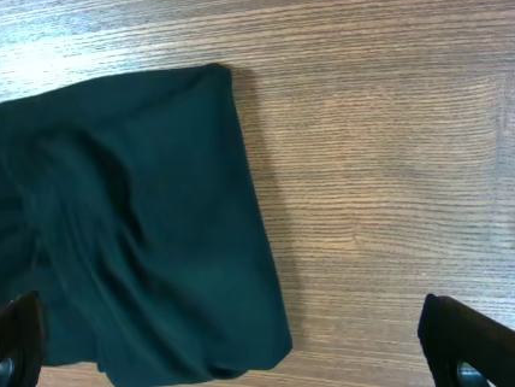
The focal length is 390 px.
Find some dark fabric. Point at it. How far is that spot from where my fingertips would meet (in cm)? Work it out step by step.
Where the fingertips would meet: pixel (240, 312), depth ≈ 9.5 cm
Dark fabric: pixel (67, 193), depth ≈ 25.9 cm
Forward = object depth − fingertip depth = 25.9 − 9.5 = 16.4 cm
Right of the fingertips ≈ -11.5 cm
Down from the fingertips ≈ -1.9 cm
Total distance = √(forward² + right² + down²) = √(16.4² + (-11.5)² + (-1.9)²) = 20.1 cm
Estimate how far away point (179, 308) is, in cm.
25.5
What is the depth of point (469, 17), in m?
0.201
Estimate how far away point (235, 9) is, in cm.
22.5
